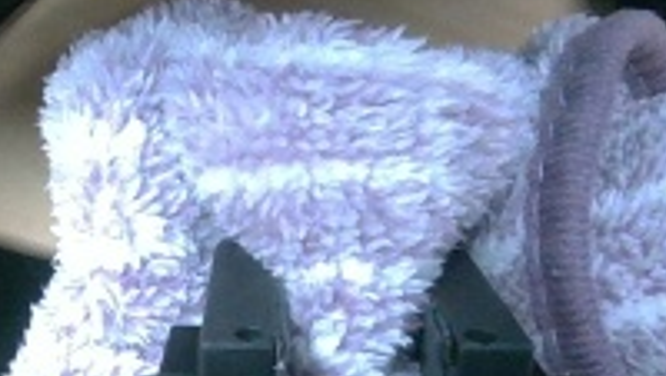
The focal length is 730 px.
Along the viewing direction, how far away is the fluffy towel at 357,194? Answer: approximately 97mm
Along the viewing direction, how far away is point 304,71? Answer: approximately 113mm
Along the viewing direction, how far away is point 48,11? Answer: approximately 225mm
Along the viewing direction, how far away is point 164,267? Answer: approximately 102mm
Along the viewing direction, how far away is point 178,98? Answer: approximately 114mm
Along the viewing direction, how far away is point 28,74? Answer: approximately 203mm
